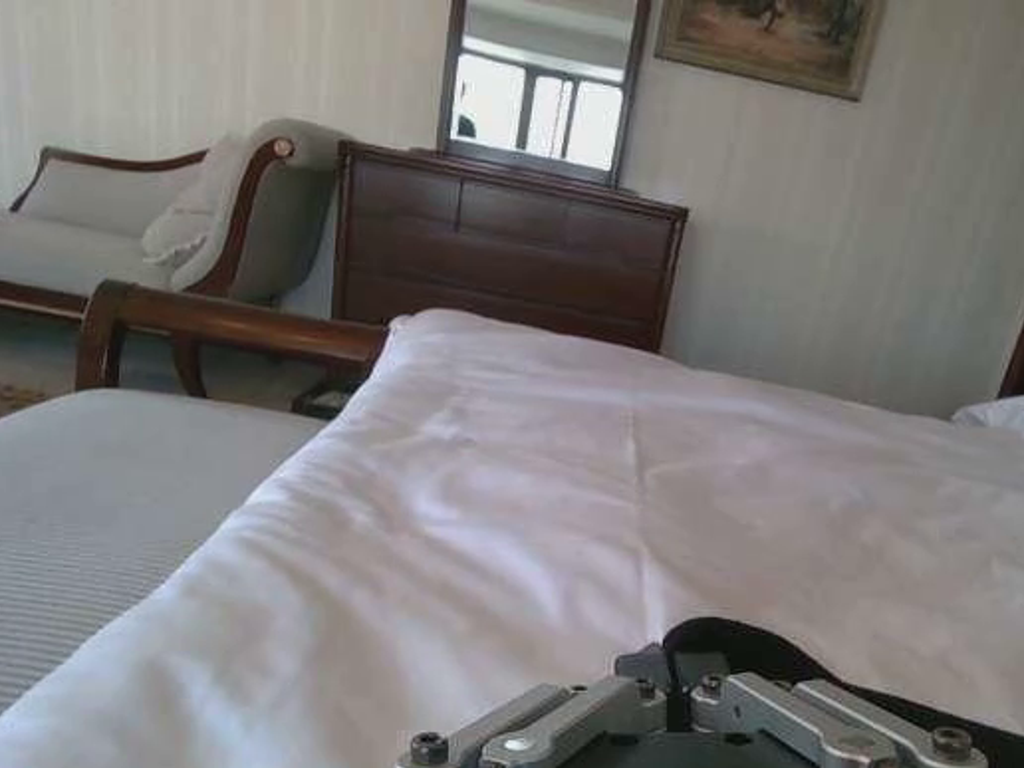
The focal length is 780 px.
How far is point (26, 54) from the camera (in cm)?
276.9
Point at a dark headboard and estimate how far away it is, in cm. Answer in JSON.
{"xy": [550, 253], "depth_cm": 264.5}
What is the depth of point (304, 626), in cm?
41.3
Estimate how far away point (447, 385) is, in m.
0.902
